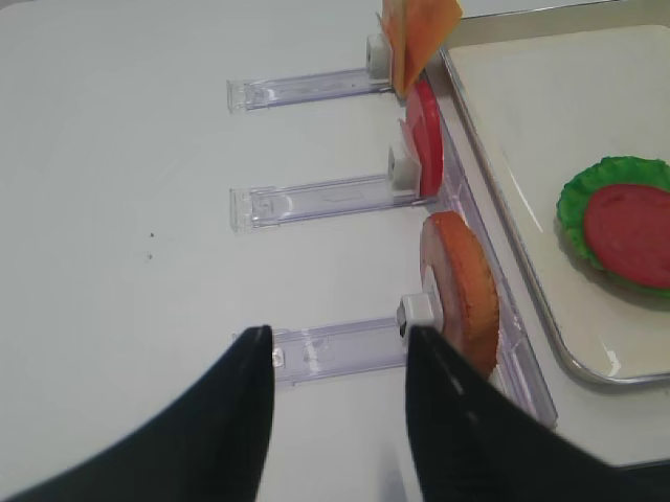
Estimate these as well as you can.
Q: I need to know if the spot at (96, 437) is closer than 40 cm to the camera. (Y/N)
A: Y
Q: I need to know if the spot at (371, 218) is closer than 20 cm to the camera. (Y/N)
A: N
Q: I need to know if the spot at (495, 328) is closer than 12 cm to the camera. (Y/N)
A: N
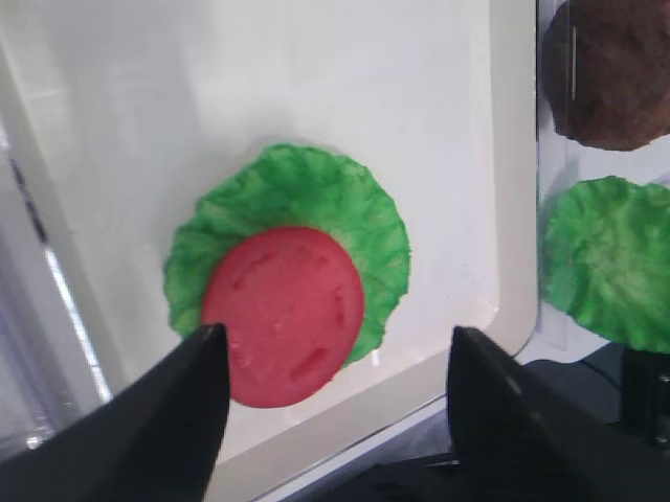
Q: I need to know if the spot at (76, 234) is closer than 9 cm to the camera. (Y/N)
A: N
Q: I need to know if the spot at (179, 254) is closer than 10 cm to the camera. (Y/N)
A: N
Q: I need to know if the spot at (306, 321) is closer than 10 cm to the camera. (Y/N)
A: N
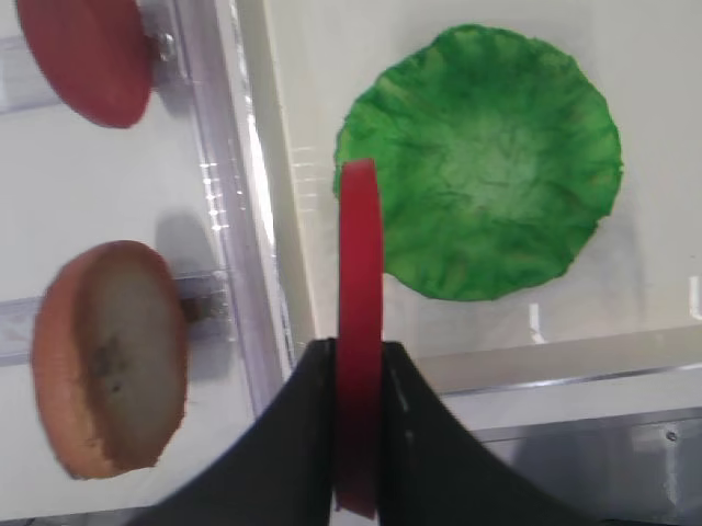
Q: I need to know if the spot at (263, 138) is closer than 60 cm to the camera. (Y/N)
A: Y
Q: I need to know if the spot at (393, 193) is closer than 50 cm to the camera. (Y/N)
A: Y
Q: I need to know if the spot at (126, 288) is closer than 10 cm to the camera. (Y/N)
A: N
